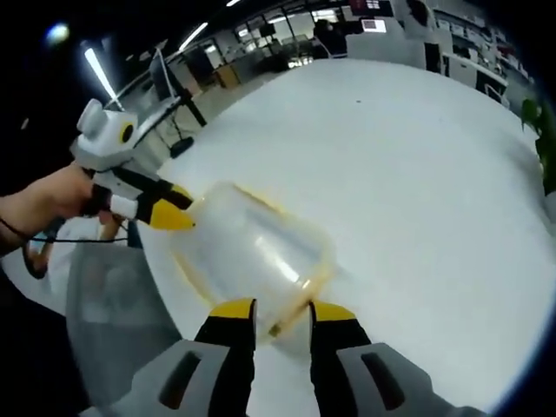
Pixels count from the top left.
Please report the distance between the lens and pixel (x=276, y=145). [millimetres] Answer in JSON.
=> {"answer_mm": 352}
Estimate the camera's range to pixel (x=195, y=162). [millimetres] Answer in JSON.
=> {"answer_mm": 444}
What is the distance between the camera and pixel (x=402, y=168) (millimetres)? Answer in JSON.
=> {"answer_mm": 229}
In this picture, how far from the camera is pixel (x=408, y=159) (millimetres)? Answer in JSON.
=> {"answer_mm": 233}
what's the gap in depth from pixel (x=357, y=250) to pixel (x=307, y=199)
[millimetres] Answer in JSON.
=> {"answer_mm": 61}
